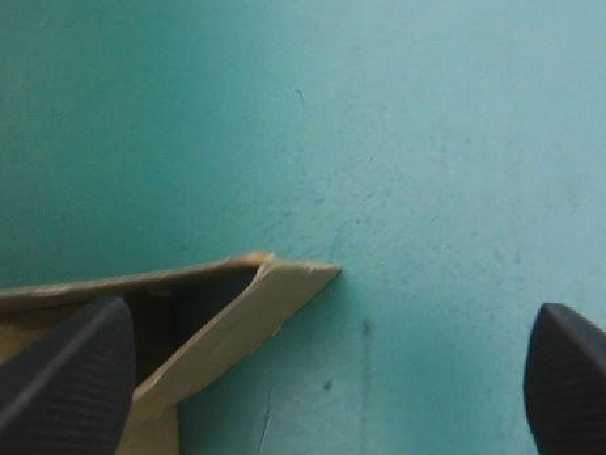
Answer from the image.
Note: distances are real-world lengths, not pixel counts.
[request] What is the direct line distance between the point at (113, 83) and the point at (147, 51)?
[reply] 3.0 centimetres
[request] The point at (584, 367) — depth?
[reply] 9.9 centimetres
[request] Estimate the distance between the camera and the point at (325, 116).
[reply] 39.1 centimetres
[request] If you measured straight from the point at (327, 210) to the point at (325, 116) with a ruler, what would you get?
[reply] 5.9 centimetres
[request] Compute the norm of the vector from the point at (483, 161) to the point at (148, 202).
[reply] 20.3 centimetres
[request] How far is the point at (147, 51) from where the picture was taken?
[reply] 42.0 centimetres
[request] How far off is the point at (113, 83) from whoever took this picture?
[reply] 42.1 centimetres
